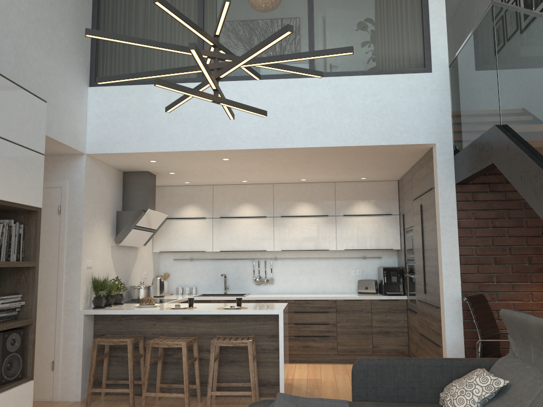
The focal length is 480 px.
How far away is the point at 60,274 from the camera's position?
473 centimetres

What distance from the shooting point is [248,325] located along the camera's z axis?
474cm

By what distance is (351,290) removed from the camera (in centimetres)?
682

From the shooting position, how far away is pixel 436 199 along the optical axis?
459 centimetres

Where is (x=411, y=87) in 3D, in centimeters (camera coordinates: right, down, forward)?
(136, -112, 466)

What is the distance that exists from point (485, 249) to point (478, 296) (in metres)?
0.47

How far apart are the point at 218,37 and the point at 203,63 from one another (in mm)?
377

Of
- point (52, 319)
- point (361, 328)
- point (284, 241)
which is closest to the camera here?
point (52, 319)

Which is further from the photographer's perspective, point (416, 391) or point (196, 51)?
point (416, 391)

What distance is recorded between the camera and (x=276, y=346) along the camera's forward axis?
4.69 meters

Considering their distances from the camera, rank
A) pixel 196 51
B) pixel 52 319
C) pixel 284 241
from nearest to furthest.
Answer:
pixel 196 51
pixel 52 319
pixel 284 241

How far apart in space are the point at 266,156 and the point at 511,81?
97.6 inches

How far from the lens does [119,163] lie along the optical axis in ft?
17.6

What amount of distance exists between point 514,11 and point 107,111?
371 centimetres

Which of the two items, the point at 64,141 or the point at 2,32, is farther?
the point at 64,141

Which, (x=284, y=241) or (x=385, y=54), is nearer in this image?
(x=385, y=54)

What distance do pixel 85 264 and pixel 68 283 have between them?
0.23 m

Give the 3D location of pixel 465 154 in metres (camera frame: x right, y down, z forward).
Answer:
(1.69, -0.43, 4.19)

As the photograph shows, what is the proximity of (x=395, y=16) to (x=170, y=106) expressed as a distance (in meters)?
3.21

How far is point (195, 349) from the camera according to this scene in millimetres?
4537

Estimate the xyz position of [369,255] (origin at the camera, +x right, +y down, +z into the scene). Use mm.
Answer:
(1392, 743, 6852)

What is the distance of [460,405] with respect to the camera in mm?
2720

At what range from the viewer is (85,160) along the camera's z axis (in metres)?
4.87
